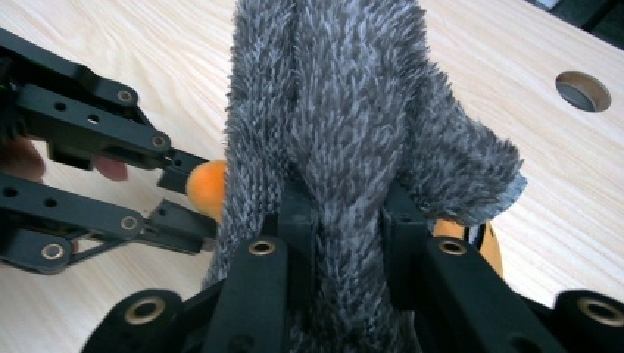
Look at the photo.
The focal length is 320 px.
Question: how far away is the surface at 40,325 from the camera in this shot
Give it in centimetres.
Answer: 18.4 centimetres.

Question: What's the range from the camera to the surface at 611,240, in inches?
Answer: 9.1 inches.

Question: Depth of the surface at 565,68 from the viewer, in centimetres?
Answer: 30.9 centimetres.

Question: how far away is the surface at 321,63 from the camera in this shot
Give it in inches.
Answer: 3.1 inches.

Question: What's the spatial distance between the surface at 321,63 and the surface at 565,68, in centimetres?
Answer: 34.4 centimetres.

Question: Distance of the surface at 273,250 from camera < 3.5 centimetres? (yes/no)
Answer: No.

